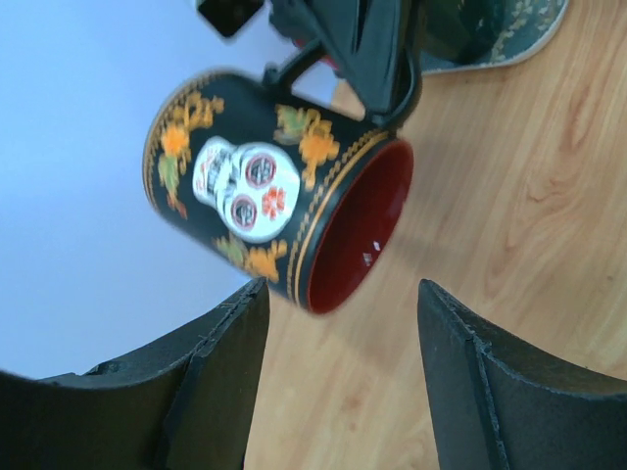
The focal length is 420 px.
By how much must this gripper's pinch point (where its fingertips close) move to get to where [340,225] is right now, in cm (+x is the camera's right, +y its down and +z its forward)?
(0.6, -2.4, 10.4)

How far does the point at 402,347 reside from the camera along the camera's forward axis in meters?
0.357

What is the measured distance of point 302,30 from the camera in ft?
0.888

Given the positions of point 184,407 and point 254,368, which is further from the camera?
point 254,368

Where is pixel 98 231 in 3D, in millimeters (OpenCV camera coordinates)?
(-247, -4, 508)

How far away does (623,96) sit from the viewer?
0.265 m

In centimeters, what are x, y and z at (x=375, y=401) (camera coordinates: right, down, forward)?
(5.5, 14.5, 36.3)

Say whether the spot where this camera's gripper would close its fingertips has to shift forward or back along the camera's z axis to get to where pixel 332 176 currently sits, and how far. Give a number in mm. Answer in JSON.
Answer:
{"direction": "forward", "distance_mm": 35}

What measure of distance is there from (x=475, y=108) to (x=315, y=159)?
0.787 feet

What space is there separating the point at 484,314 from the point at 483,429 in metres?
0.246

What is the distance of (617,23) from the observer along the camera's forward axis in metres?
0.281

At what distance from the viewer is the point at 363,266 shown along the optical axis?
0.258 m

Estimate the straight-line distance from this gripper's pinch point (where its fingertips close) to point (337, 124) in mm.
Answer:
87

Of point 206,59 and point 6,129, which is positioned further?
point 206,59

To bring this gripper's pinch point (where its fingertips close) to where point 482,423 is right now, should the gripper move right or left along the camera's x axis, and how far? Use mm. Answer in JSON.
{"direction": "right", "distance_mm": 22}

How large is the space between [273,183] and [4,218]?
0.406 meters

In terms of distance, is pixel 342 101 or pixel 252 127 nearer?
pixel 252 127

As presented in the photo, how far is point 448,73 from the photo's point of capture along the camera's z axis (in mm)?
404

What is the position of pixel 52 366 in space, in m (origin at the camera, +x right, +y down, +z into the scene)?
(-0.307, 0.156, 0.519)

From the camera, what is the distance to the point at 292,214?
0.616ft

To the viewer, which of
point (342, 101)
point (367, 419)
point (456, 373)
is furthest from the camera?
point (342, 101)

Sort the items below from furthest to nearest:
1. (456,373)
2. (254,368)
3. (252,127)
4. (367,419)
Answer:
1. (367,419)
2. (252,127)
3. (254,368)
4. (456,373)

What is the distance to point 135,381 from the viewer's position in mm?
62

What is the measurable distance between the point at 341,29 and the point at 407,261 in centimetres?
22.0

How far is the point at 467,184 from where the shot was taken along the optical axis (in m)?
0.348

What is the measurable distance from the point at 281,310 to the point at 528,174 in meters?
0.324

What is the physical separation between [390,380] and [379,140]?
0.775 ft
